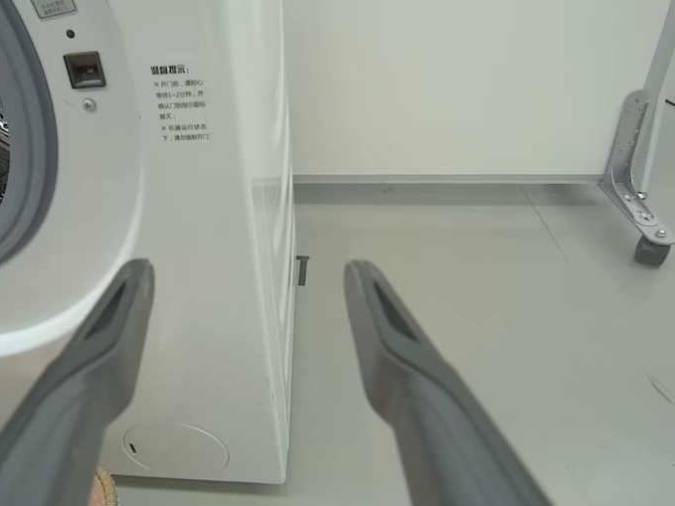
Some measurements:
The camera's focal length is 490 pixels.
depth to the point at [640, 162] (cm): 95
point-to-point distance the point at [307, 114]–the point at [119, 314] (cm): 84
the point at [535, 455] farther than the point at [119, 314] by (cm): 52
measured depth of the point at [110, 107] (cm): 27
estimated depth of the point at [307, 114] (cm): 88
